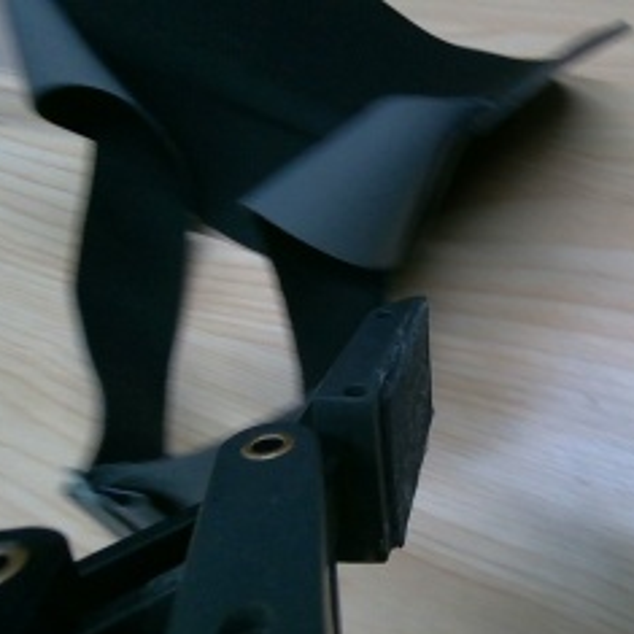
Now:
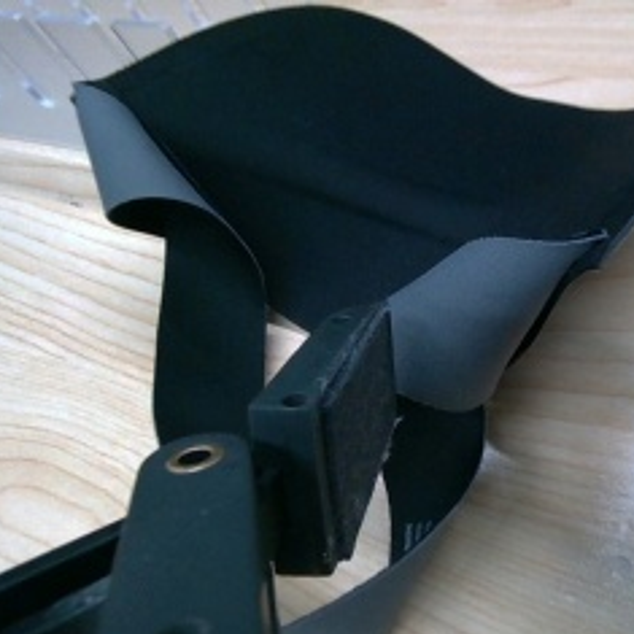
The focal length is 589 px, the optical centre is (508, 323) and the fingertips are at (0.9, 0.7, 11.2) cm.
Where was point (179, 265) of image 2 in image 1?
[106, 167]
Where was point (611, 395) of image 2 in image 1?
[511, 294]
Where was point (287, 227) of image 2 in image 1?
[213, 145]
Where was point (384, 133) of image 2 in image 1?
[318, 66]
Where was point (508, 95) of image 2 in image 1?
[437, 41]
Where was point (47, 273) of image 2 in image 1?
out of view
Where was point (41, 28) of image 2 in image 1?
out of view
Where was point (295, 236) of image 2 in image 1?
[221, 153]
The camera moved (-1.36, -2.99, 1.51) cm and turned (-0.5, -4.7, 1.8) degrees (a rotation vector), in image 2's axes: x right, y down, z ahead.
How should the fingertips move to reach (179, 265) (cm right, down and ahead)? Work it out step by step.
Same point in image 1: (106, 167)
Lens distortion: small
Corrected for the turn = (106, 167) rotated by (0.5, 4.7, -1.8) degrees = (168, 181)
Disparity in y = 181 - 265 = -84 px
Pixels from centre = 181 - 323 = -142 px
Depth = (focal length * move down - pixels from centre * move ahead) / disparity = (589 * (-2.99) - (-142) * 1.51) / (-84) = (-1761.11 - (-214.42)) / (-84) = -1546.69 / (-84) = 18.4 cm
Right of the camera = (x - centre x) * depth / focal length = (179 - 508) * 18.4 / 589 = -10.3 cm
Down from the camera = (y - centre y) * depth / focal length = (265 - 323) * 18.4 / 589 = -1.8 cm
Offset = (right, down, depth) - fingertips = (-10.3, -1.8, 18.4) - (0.9, 0.7, 11.2) = (-11.2, -2.5, 7.2) cm
Between the fingers? no
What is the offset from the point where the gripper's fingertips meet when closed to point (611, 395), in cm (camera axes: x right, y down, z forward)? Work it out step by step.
Same point in image 1: (511, 294)
Lens distortion: small
Corrected for the turn = (511, 294) rotated by (0.5, 4.7, -1.8) degrees = (558, 288)
Disparity in y = 288 - 395 = -107 px
Pixels from centre = 288 - 323 = -35 px
Depth = (focal length * move down - pixels from centre * move ahead) / disparity = (589 * (-2.99) - (-35) * 1.51) / (-107) = (-1761.11 - (-52.85)) / (-107) = -1708.26 / (-107) = 16.0 cm
Right of the camera = (x - centre x) * depth / focal length = (611 - 508) * 16.0 / 589 = 2.8 cm
Down from the camera = (y - centre y) * depth / focal length = (395 - 323) * 16.0 / 589 = 2.0 cm
Offset = (right, down, depth) - fingertips = (2.8, 2.0, 16.0) - (0.9, 0.7, 11.2) = (1.9, 1.3, 4.8) cm
Between the fingers? no
